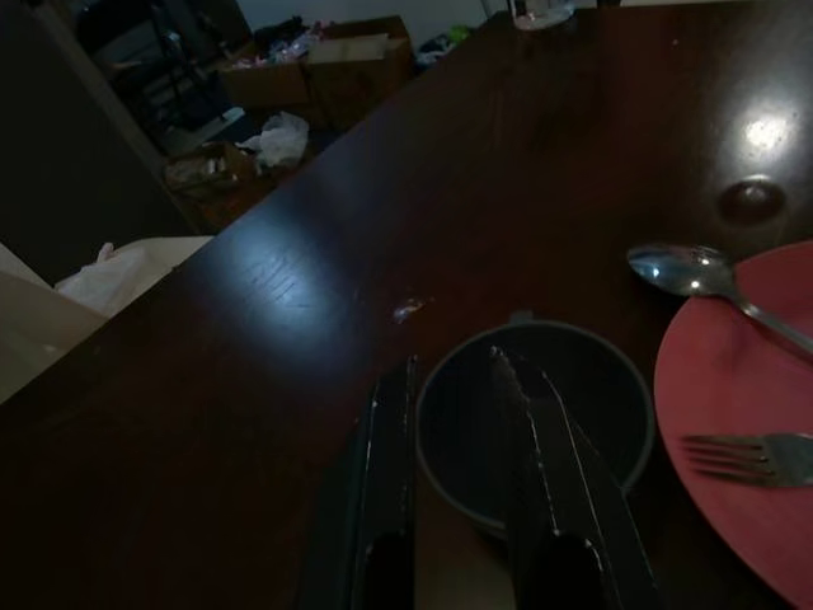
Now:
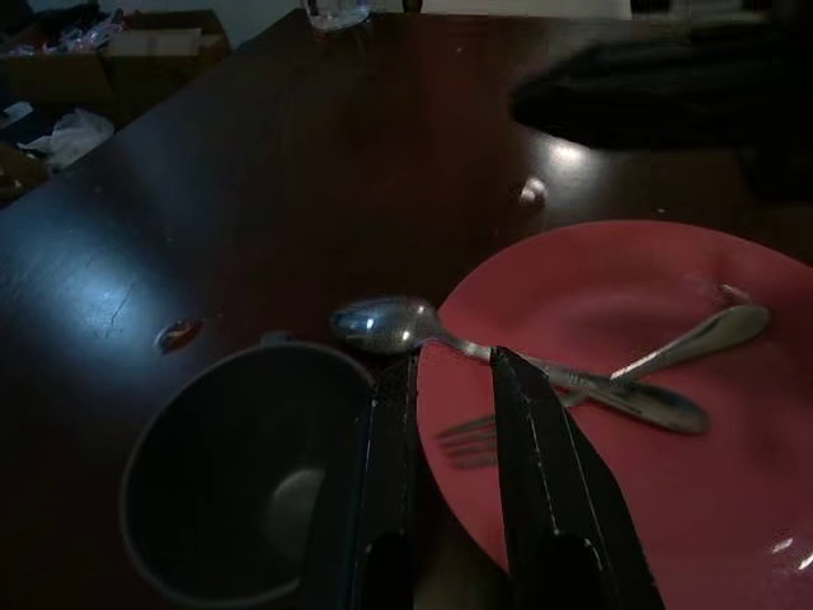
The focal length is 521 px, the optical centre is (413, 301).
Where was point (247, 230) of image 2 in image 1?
[463, 225]
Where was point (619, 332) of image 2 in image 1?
out of view
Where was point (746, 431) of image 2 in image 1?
out of view
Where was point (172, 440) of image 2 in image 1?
[441, 404]
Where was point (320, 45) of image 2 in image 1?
[521, 45]
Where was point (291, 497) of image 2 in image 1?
hidden
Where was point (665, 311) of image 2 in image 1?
out of view
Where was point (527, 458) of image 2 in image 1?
on the gripper
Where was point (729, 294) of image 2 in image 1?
out of view
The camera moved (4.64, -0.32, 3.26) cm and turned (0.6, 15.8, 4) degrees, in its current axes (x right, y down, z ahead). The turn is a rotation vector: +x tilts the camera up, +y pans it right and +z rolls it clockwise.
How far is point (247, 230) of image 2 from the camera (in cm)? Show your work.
Same point in image 1: (463, 225)
Lens distortion: small
Corrected for the turn = (463, 225) rotated by (-0.6, -15.8, -4) degrees = (313, 231)
Parallax in x = 313 − 247 = 66 px
Pixels from centre = 313 − 413 = -100 px
Depth = (focal length × move right − pixels from centre × move ahead) ÷ parallax = (521 × 4.64 − (-100) × 3.26) ÷ 66 = (2417.44 − (-326)) ÷ 66 = 2743.44 ÷ 66 = 41.6 cm
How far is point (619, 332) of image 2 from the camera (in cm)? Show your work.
Same point in image 1: out of view, so can't triangulate
Depth ≈ 27.7 cm
